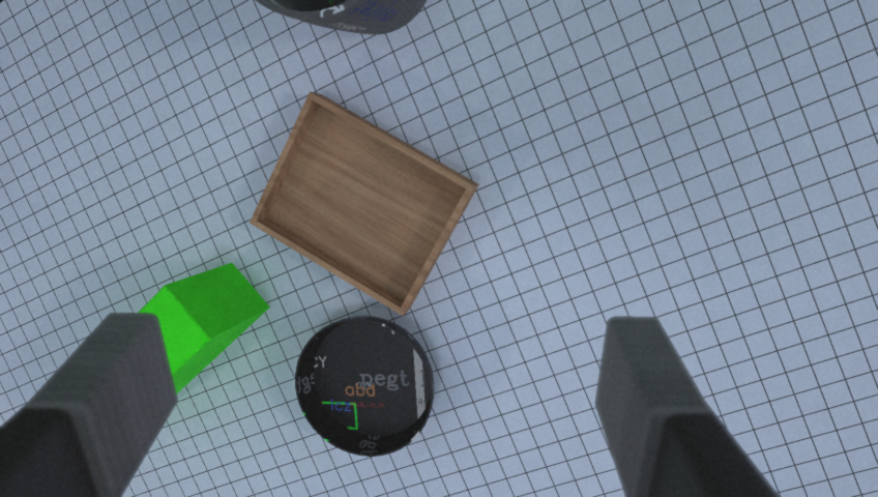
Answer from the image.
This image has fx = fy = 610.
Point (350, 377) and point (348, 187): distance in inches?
about 4 inches

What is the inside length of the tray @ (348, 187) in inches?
about 4 inches

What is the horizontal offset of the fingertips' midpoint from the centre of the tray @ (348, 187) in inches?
about 3 inches

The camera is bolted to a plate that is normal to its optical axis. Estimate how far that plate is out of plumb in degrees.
about 75 deg

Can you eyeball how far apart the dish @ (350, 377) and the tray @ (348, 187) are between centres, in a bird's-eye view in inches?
about 4 inches

